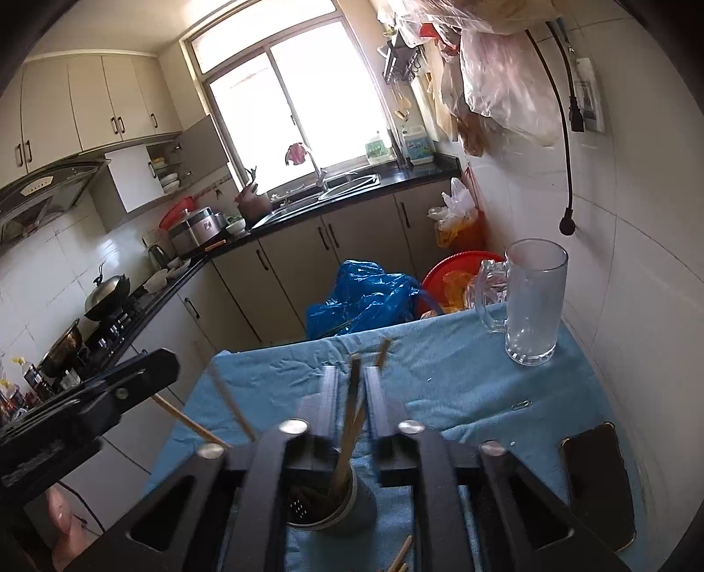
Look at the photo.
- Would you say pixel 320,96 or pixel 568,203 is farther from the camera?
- Pixel 320,96.
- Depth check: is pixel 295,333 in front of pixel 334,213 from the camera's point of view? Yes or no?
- No.
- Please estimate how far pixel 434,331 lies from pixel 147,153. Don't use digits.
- Six feet.
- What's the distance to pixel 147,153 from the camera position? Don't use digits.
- Four feet.
